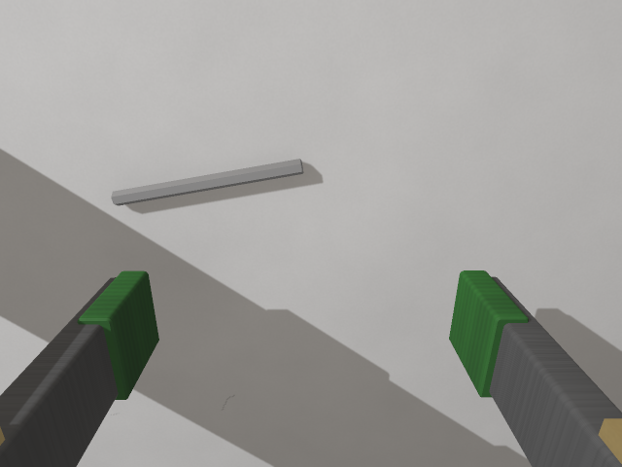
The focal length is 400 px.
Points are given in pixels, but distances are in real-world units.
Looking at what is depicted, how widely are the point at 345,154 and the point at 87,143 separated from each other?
84 mm

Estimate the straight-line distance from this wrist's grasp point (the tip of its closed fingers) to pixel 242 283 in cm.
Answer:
3.5

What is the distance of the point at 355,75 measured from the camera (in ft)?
0.405

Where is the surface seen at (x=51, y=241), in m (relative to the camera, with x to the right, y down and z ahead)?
(-0.093, 0.003, 0.143)

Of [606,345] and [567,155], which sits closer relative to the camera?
[567,155]

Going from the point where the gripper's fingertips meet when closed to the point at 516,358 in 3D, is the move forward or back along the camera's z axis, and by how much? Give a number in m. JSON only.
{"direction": "back", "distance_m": 0.032}

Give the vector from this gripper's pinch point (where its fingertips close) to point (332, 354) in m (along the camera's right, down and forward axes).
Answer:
(0.011, 0.026, 0.038)

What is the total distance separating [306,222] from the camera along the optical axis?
142mm

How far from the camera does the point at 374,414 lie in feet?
0.577

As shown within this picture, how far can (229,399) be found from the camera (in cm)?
17.1

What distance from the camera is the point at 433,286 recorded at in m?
0.152

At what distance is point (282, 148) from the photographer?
13.2cm

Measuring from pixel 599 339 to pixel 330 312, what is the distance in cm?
11.0

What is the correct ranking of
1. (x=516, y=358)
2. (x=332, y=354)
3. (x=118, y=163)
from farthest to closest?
(x=332, y=354) > (x=118, y=163) > (x=516, y=358)

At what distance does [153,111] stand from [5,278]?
87 mm

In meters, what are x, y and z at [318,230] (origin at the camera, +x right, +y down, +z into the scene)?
(0.003, -0.001, 0.143)

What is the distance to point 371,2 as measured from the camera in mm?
116

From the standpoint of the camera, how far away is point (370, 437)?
181 millimetres

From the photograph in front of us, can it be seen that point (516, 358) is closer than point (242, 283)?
Yes

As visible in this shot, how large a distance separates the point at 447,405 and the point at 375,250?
8.2 centimetres

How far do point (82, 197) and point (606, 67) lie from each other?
175 mm

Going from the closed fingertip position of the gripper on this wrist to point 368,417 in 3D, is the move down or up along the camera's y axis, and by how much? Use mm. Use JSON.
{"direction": "down", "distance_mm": 58}

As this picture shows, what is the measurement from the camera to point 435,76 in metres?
0.124

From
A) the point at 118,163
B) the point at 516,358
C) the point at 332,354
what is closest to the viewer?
the point at 516,358

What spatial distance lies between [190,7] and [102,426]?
0.564 ft

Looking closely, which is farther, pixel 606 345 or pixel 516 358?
pixel 606 345

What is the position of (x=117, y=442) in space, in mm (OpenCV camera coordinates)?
(-87, 94, 180)
